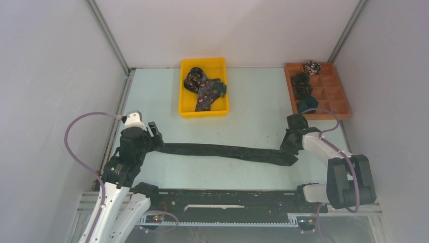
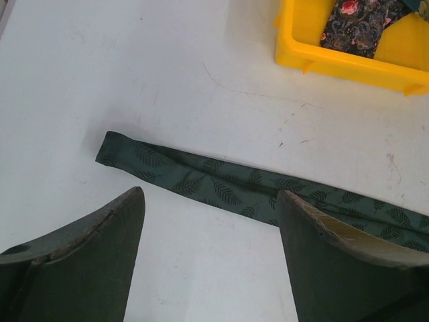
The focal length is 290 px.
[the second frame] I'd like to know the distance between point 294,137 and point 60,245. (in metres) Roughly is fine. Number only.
0.32
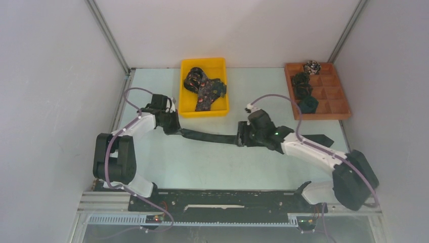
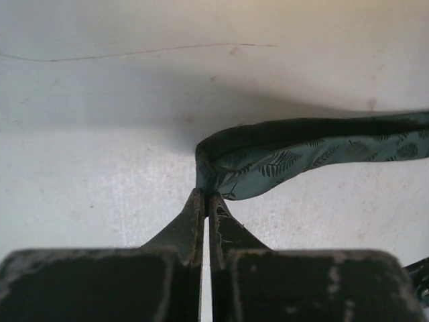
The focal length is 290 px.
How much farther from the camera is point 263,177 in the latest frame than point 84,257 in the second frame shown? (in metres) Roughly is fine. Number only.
0.12
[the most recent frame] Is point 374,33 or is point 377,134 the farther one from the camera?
point 377,134
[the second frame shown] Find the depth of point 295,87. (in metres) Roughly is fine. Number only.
0.37
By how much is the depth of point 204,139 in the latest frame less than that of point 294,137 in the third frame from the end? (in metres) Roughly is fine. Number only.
0.18
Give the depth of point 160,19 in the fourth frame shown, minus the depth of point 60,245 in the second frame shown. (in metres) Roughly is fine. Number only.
0.06
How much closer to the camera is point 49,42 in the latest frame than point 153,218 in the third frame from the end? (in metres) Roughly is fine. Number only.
0.19
